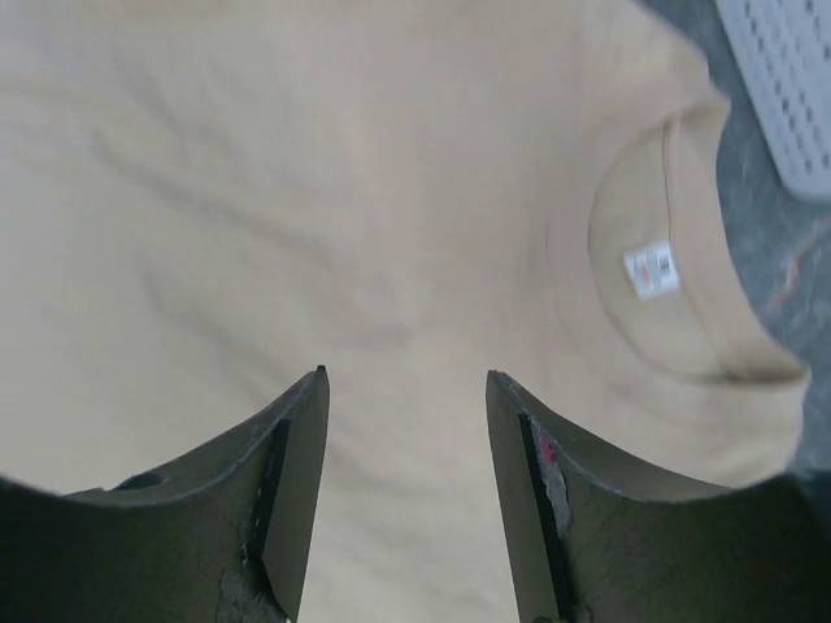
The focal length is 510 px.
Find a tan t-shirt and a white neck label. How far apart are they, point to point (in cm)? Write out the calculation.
Tan t-shirt: pixel (257, 191), depth ≈ 27.2 cm
White neck label: pixel (651, 265), depth ≈ 28.3 cm
Offset across the image ≈ 22.0 cm
Depth offset = 28.3 − 27.2 = 1.1 cm
Distance = √(offset across the image² + depth offset²) = √(22.0² + 1.1²) = 22.0 cm
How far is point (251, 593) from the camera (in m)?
0.078
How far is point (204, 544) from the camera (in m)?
0.061
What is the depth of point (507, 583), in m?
0.277
